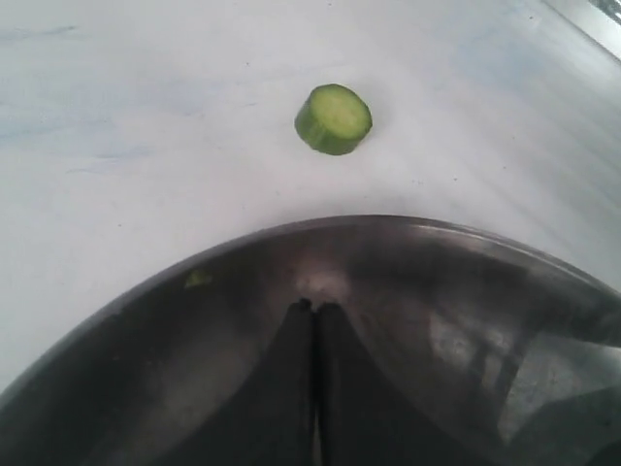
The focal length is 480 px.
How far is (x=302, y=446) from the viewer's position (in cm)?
6.2

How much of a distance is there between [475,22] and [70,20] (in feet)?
0.649

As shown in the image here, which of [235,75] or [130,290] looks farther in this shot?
[235,75]

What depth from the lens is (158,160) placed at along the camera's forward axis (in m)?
0.166

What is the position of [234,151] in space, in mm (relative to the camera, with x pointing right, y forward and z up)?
(-28, 176, 22)

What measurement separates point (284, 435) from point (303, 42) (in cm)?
18.5

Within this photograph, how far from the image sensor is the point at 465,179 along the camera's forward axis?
197 mm

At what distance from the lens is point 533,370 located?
0.160m

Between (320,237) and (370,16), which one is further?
(370,16)

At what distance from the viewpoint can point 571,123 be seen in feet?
0.764

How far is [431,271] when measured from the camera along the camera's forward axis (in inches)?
6.54

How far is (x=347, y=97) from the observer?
188mm

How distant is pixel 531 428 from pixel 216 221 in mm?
119

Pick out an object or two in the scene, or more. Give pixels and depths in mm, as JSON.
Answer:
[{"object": "round green slice", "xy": [335, 118], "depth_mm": 181}]

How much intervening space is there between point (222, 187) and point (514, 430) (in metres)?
0.122

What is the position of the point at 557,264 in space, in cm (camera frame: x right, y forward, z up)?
(9.1, 17.7, -2.0)

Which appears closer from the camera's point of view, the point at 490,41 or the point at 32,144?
the point at 32,144

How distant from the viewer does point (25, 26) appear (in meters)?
0.183
